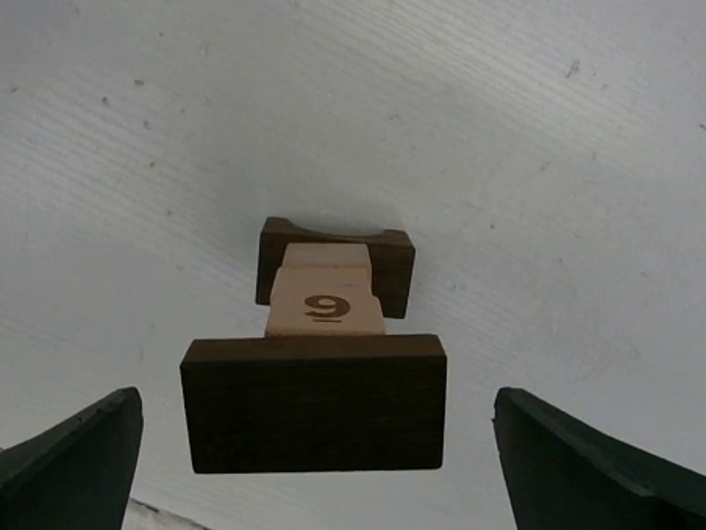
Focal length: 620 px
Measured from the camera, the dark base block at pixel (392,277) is 9.3 inches away.
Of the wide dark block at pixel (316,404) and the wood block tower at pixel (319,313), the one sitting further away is the wood block tower.
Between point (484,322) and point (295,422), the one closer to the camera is point (295,422).
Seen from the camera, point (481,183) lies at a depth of 10.2 inches.
